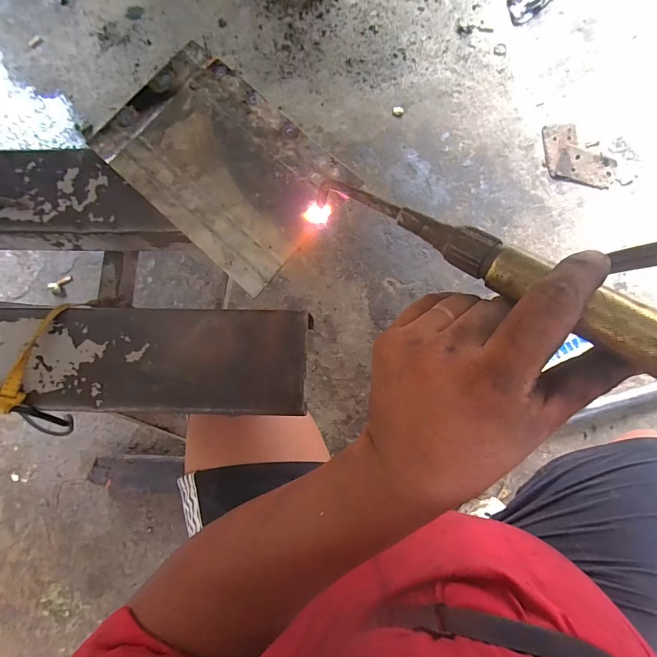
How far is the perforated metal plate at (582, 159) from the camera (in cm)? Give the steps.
Edges: (544, 164), (617, 164)
Actual size ≈ 17.6 cm
Size in pixels = 617 - 544 = 73 px
Focal length ≈ 370 px
Depth = focal length · actual size / size in pixels = 370 · 17.6 / 73 = 89.2 cm
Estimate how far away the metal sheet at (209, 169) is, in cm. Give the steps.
Edges: (141, 89), (303, 239)
Actual size ≈ 22.8 cm
Size in pixels = √((303 - 141)² + (239 - 89)²) = 221 px
Depth = focal length · actual size / size in pixels = 370 · 22.8 / 221 = 38.2 cm
